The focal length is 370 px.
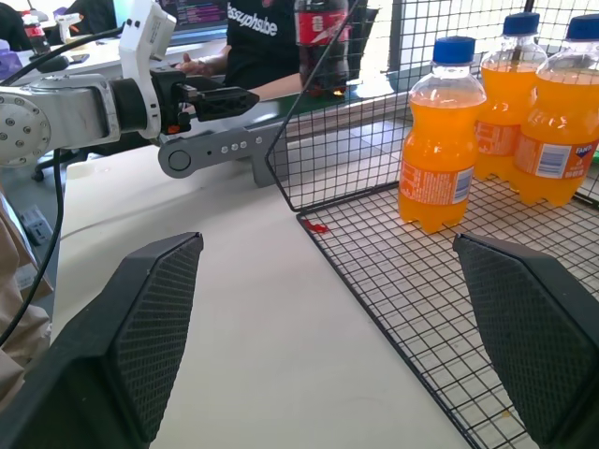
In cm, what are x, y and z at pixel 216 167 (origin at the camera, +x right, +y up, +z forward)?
(-10.7, 7.5, 49.7)

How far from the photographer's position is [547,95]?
0.310 meters

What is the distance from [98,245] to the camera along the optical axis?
0.373 metres

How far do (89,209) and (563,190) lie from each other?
50.8 centimetres

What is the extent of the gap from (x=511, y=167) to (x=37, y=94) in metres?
0.442

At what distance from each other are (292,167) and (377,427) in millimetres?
318

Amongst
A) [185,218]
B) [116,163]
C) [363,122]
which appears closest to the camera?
[185,218]

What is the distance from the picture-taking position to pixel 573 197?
0.364m

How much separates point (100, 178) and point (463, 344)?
19.12 inches

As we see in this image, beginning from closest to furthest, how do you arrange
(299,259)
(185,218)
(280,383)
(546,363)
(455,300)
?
(546,363) → (280,383) → (455,300) → (299,259) → (185,218)

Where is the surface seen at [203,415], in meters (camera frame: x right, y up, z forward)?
(-0.055, -0.114, 0.217)

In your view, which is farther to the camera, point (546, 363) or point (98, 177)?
point (98, 177)

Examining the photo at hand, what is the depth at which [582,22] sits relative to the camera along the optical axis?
287 millimetres

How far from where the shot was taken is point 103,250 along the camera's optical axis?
1.201 feet

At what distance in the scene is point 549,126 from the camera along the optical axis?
0.318 metres

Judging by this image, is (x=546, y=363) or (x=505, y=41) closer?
(x=546, y=363)

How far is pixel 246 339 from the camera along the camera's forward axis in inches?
10.27

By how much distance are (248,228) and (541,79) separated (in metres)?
0.294

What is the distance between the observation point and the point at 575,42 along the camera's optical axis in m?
0.295

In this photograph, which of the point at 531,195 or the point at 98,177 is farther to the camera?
the point at 98,177

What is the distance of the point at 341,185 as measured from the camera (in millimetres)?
425

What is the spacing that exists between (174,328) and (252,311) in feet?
0.685

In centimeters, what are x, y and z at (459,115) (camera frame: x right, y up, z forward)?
(12.5, 8.3, 28.1)
